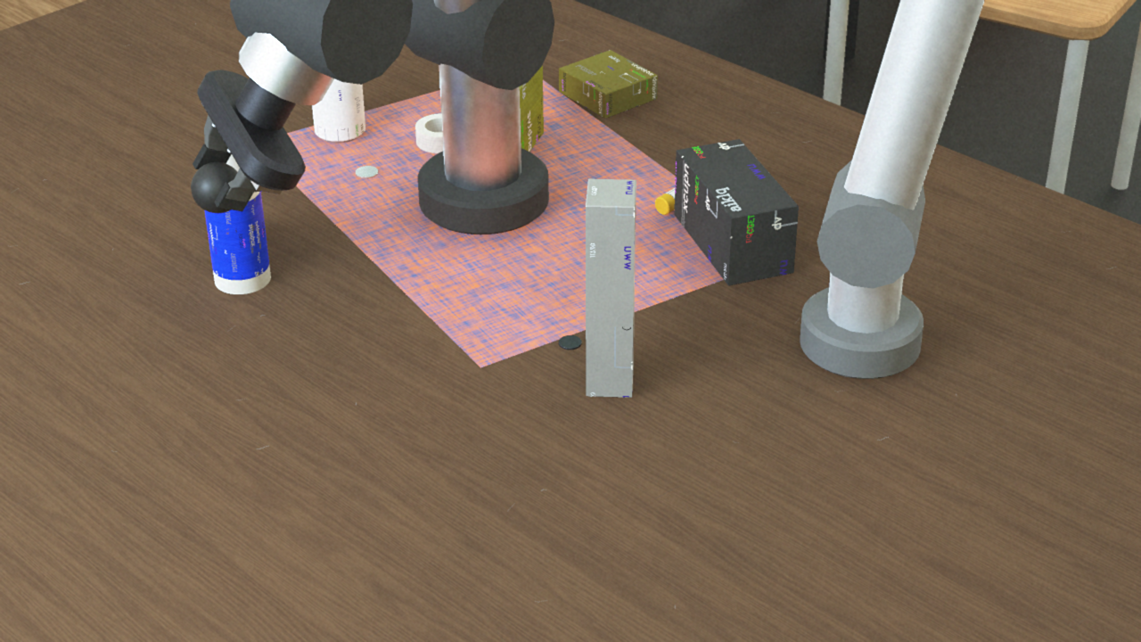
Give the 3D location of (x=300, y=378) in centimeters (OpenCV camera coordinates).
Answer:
(-22.9, 4.9, 154.8)

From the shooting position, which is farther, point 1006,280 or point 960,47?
point 1006,280

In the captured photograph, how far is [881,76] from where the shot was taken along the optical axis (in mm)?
1425

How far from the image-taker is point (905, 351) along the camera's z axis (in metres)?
1.533

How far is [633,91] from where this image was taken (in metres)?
1.940

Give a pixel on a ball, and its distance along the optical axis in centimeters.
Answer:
[211, 185], 148.6 centimeters

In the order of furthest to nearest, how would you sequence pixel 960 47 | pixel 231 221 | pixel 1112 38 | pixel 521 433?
1. pixel 1112 38
2. pixel 231 221
3. pixel 521 433
4. pixel 960 47

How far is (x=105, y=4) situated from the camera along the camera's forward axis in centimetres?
218.6

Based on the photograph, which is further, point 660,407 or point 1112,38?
point 1112,38

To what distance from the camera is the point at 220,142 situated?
1.511 metres

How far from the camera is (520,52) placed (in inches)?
65.36

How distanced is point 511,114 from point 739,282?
0.267m

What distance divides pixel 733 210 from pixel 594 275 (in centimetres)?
22.5

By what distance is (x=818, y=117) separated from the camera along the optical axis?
1.933m

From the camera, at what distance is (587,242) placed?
1.438 meters

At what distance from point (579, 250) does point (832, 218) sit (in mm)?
319

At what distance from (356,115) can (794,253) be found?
19.71 inches

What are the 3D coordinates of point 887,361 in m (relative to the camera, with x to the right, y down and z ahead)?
(0.266, 0.034, 1.529)
